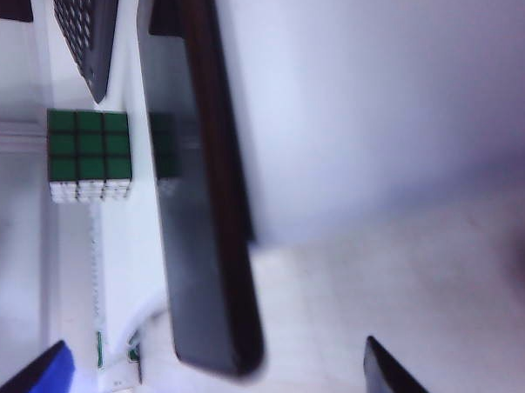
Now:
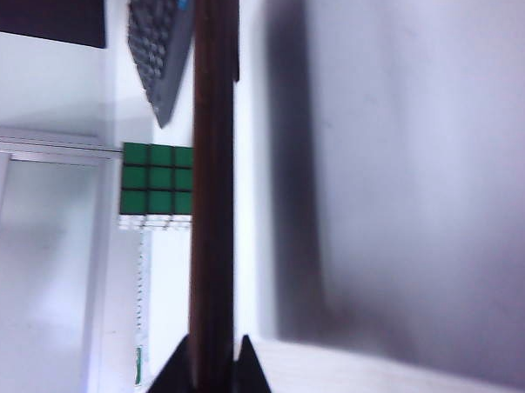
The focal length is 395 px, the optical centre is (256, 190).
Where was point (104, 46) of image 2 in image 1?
[33, 19]
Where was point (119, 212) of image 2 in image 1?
[49, 180]
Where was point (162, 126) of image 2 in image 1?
[98, 101]
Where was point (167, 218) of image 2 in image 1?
[102, 185]
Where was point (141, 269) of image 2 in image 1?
[94, 255]
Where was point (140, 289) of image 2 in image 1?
[95, 274]
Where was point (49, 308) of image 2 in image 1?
[1, 302]
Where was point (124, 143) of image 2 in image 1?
[49, 112]
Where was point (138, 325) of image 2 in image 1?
[96, 310]
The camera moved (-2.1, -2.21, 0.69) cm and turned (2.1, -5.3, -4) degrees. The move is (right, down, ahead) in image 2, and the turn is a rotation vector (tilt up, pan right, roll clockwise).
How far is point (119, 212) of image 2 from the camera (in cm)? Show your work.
Same point in image 1: (49, 180)
Lens distortion: small
With the camera's turn undone = (49, 180) rotated by (-2.1, 5.3, 4) degrees = (94, 182)
Shift in y = 182 - 212 = -30 px
Pixels from centre = 182 - 190 = -8 px
Depth = (focal length * move down - pixels from centre * move ahead) / shift = (395 * (-2.21) - (-8) * 0.69) / (-30) = (-872.95 - (-5.52)) / (-30) = -867.43 / (-30) = 28.9 cm
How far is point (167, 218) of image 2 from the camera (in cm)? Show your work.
Same point in image 1: (102, 185)
Lens distortion: small
With the camera's turn undone = (102, 185) rotated by (-2.1, 5.3, 4) degrees = (143, 190)
Shift in y = 190 - 218 = -28 px
Pixels from centre = 190 - 190 = 0 px
Depth = (focal length * move down - pixels from centre * move ahead) / shift = (395 * (-2.21) - 0 * 0.69) / (-28) = (-872.95 - 0) / (-28) = -872.95 / (-28) = 31.2 cm
